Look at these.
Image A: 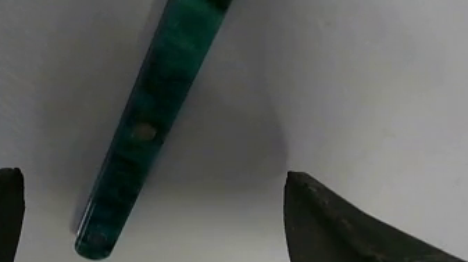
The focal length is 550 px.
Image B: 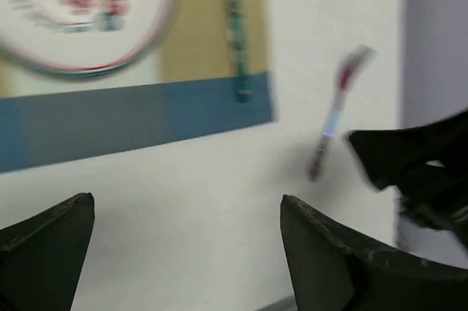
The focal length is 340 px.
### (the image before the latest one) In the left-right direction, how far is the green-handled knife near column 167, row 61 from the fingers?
Right: 0.5 cm

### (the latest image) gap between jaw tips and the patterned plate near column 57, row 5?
25.3 cm

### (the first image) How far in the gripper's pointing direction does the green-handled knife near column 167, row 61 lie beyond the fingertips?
1.2 cm

